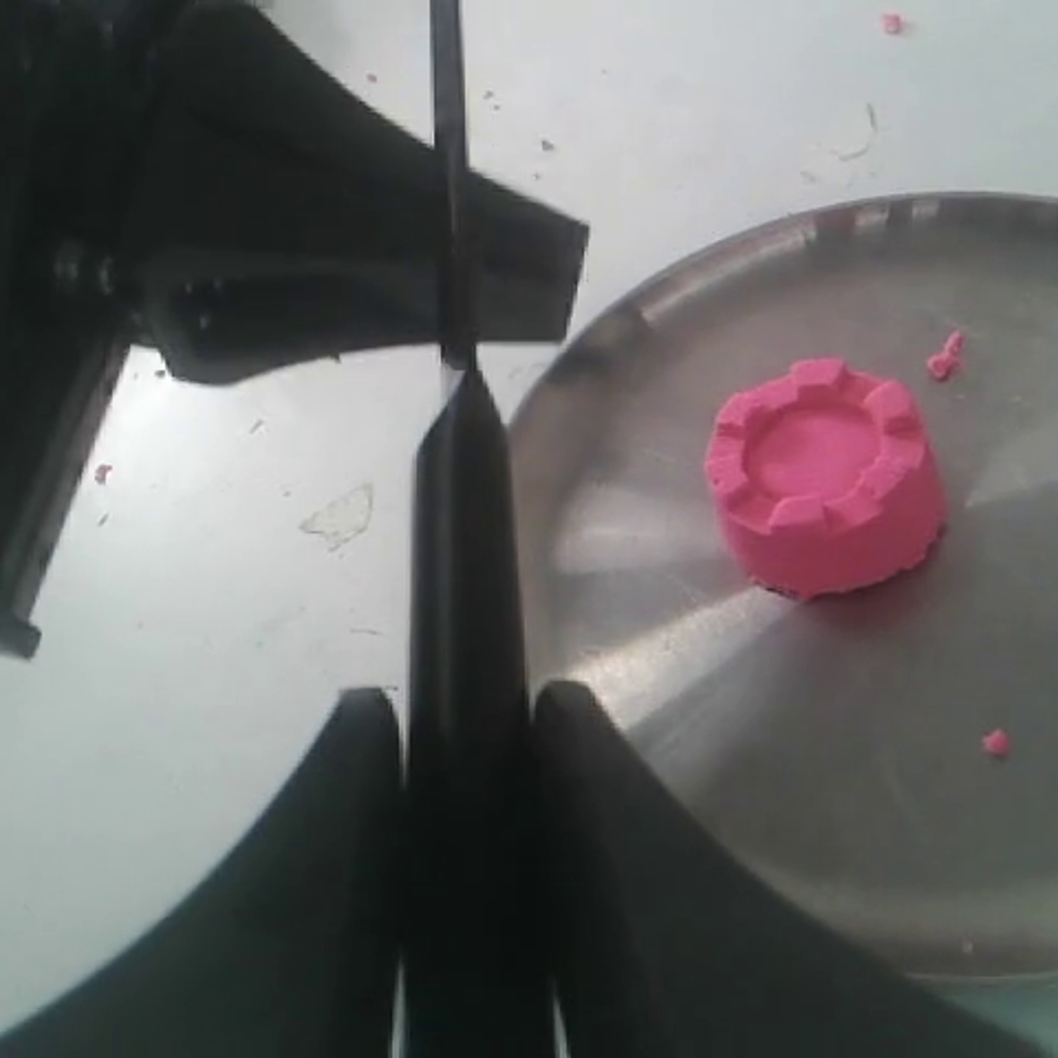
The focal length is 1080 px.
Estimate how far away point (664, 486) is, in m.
0.38
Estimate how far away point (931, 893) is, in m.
0.28
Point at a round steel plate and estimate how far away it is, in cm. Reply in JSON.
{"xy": [979, 838], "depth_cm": 28.3}
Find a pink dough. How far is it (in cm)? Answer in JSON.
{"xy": [825, 479], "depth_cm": 32.7}
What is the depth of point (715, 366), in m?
0.40
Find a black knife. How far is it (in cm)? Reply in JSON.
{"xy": [466, 505], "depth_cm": 11.9}
